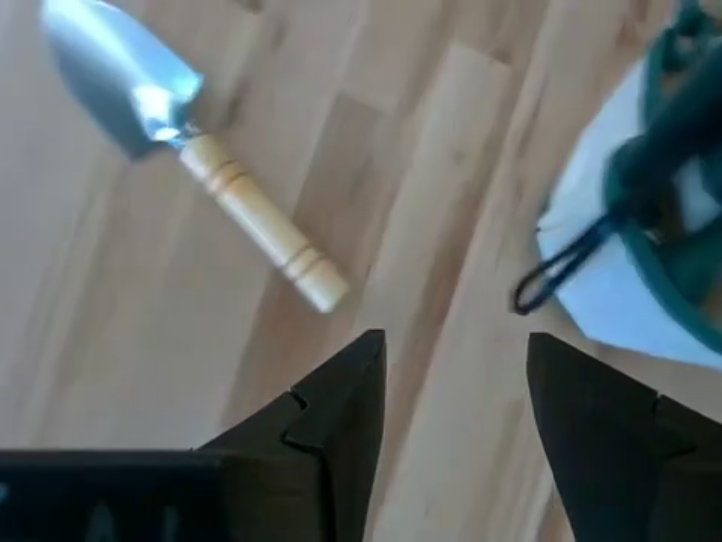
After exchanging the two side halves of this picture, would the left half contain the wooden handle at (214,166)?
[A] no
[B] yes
A
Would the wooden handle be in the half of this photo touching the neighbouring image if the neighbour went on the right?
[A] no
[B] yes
A
